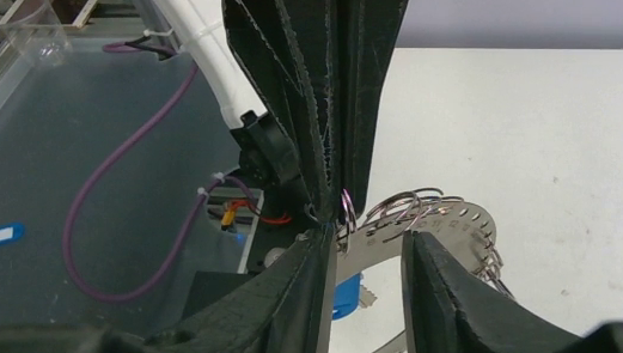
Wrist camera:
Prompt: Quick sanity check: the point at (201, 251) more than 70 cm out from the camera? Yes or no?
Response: No.

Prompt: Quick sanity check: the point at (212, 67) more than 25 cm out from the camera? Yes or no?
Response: Yes.

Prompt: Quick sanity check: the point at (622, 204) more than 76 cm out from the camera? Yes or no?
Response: No.

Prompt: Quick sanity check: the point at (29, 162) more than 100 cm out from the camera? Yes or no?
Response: No.

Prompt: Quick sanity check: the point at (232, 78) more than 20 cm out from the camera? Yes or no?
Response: Yes.

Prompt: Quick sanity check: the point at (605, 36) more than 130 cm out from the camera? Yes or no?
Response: No.

